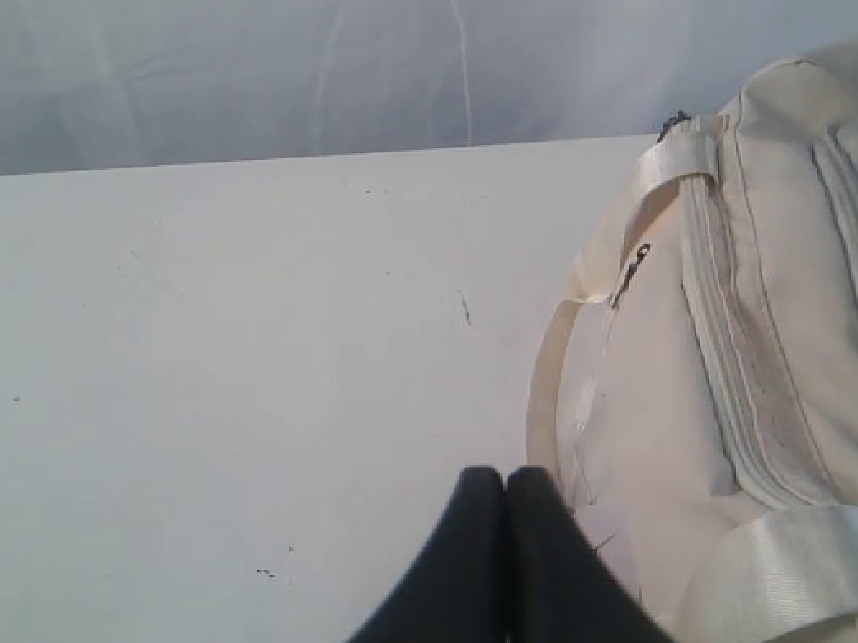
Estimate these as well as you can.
The pale strap at (794,569): how far in front of the fingers, along the direction the hand points? Answer in a sentence. -> I'd say 10.7 centimeters.
Work out how much the end effector should move sideways and vertically to point at the pale strap at (794,569). Answer in a sentence. -> The move is 9.1 centimeters right and 9.2 centimeters down.
